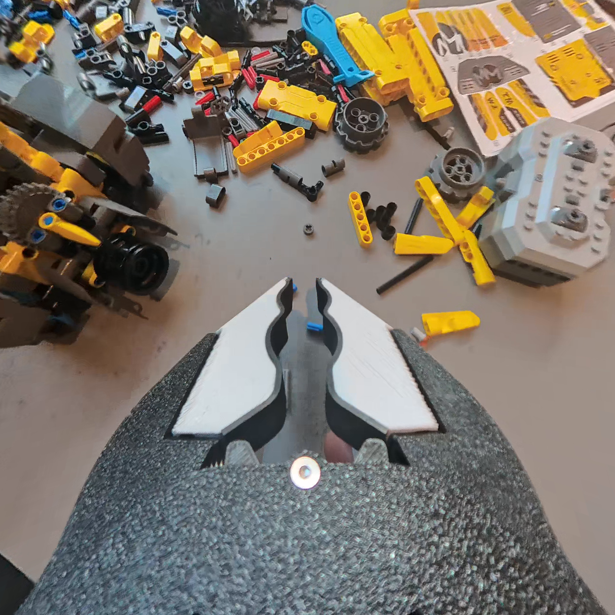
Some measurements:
> How far away does the grey battery box at (x=549, y=213) sit from the point where this was shot, in cm? Answer in a sentence.
It's 15.1 centimetres away.
> How far away does the vehicle at (x=66, y=206) sit from the point where this was shot, in cm? Tell me briefly.
Roughly 11.3 centimetres from the viewpoint.
> What's the distance to the small blue pin at (x=314, y=326) from the camera position, in cm? Tell me briefly.
16.7 centimetres, roughly.
> What's the depth to the grey table at (x=218, y=275), in cm? Answer in a sentence.
It's 17.6 centimetres away.
> What's nearer the camera in this picture, the spot at pixel (x=550, y=354) or the sticker sheet at (x=519, y=66)? Answer in a sentence.
That would be the spot at pixel (x=550, y=354).
> The spot at pixel (x=485, y=150) — depth, in cm? Tell me briefly.
Approximately 19.3 centimetres.
> How far away does the spot at pixel (x=607, y=525) sit from the point where this was shot, in cm? Tell me briefly.
15.4 centimetres or so.
